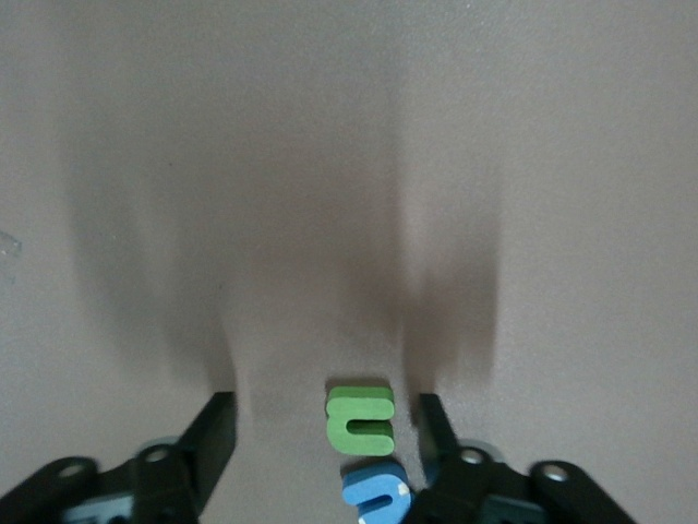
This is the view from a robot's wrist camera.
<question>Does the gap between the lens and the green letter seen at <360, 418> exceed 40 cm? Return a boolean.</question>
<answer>False</answer>
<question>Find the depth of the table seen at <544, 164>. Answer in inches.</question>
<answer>5.2</answer>
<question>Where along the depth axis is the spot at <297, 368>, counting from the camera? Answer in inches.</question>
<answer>6.0</answer>
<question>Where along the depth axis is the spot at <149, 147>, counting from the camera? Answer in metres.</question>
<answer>0.138</answer>
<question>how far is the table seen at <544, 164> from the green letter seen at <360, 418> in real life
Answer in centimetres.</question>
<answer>10.6</answer>
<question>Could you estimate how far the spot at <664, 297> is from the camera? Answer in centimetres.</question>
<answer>14.0</answer>
